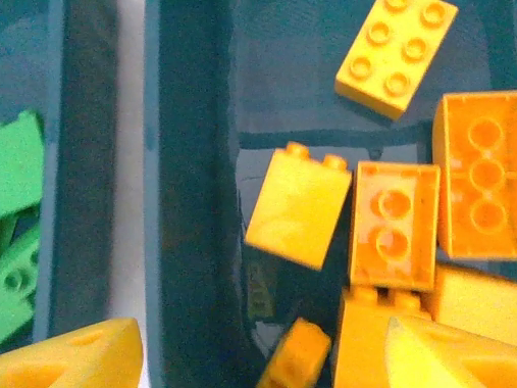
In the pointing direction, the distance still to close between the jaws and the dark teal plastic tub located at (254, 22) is fourteen centimetres.
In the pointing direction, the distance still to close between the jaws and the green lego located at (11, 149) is ten centimetres.
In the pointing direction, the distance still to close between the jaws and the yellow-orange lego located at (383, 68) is ten centimetres.
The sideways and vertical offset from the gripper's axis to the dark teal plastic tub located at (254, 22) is zero centimetres to the left and six centimetres up.
